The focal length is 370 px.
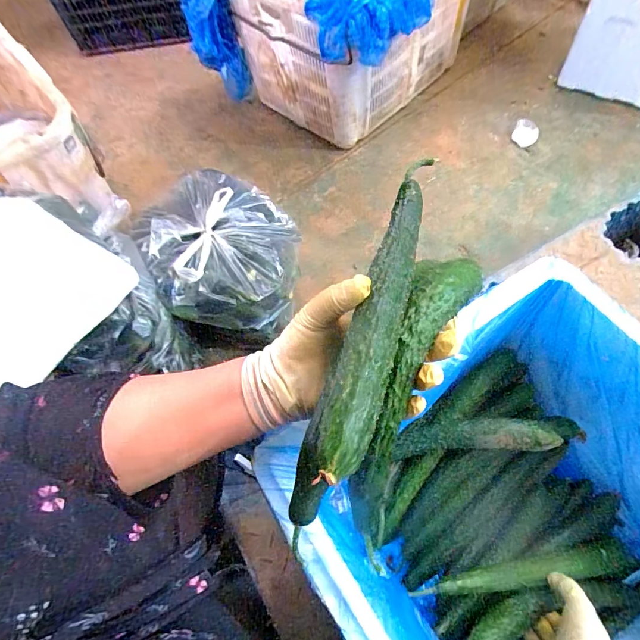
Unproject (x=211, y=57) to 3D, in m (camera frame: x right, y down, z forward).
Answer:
(-0.287, -0.718, 1.170)

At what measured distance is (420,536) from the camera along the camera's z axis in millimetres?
453

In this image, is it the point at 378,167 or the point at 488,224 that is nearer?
the point at 488,224

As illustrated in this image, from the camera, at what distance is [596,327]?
1.235ft

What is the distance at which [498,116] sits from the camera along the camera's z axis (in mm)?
1244

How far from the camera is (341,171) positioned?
1.125 meters

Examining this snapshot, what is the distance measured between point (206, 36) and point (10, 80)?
0.465 m

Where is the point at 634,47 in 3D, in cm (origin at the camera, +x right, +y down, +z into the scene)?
(94.2, -79.9, 109.1)

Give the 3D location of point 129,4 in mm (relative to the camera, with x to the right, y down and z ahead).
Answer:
(-542, -911, 1279)

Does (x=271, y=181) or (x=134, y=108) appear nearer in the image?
(x=271, y=181)

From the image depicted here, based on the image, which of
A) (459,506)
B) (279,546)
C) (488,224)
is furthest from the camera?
(488,224)

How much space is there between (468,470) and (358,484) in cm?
14.9

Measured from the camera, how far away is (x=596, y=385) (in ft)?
1.325

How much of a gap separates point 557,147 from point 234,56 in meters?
0.966

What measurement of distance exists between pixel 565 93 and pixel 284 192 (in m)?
0.995

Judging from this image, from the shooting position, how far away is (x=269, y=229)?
0.831m

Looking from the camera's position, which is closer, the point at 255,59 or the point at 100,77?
the point at 255,59

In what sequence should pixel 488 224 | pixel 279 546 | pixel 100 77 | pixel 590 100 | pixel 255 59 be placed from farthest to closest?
1. pixel 100 77
2. pixel 590 100
3. pixel 255 59
4. pixel 488 224
5. pixel 279 546

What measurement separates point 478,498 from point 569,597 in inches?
5.51

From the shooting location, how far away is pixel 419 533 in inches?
17.87

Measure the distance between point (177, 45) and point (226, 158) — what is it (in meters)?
0.341

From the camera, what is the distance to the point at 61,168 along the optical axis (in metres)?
0.780

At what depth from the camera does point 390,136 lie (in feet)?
4.070
